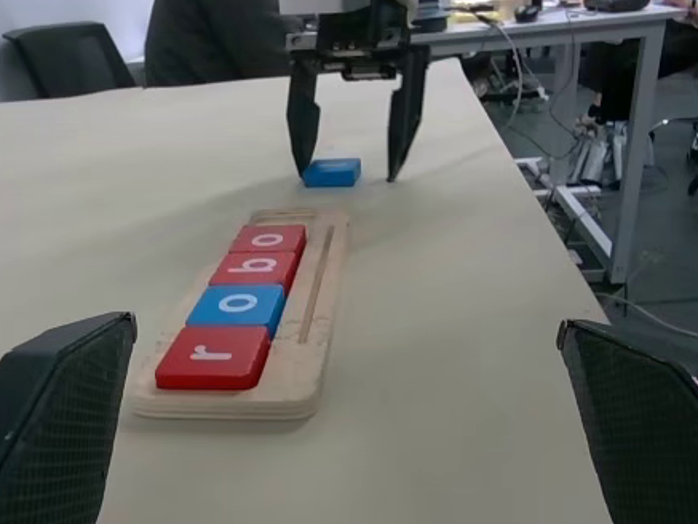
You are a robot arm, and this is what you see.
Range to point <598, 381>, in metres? Point <598, 381> appears at a camera distance of 0.092 metres.
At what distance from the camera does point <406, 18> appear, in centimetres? The distance from the camera to point <406, 18> is 35.5 centimetres.
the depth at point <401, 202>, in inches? In camera coordinates, point <401, 202> has a depth of 13.4 inches.
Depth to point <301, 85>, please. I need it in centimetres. The distance between the lens and point <301, 85> is 37.8 centimetres.
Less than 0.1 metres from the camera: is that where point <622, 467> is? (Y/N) Y.
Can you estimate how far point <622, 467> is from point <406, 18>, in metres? Straight-line distance, point <406, 18> to point <622, 467>: 0.316 metres.
